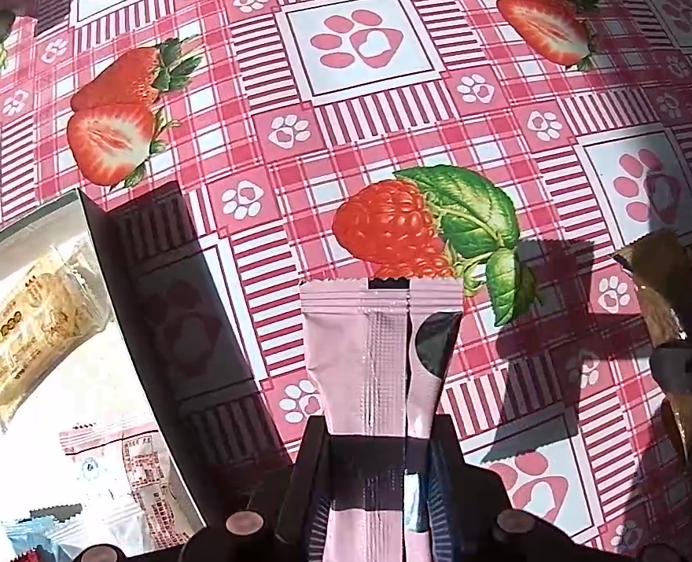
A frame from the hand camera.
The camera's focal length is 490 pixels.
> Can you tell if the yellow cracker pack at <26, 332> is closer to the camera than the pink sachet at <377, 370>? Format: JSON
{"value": false}
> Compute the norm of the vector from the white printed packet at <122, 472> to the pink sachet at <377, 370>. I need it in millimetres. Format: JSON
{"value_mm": 140}
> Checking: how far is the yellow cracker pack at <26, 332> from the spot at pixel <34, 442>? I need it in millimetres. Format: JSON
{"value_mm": 56}
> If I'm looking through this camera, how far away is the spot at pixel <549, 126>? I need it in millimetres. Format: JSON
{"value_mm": 233}
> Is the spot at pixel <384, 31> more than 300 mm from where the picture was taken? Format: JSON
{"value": false}
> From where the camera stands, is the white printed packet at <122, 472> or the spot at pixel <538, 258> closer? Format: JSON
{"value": "white printed packet at <122, 472>"}
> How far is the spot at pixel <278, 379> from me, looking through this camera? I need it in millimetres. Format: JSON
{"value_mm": 206}
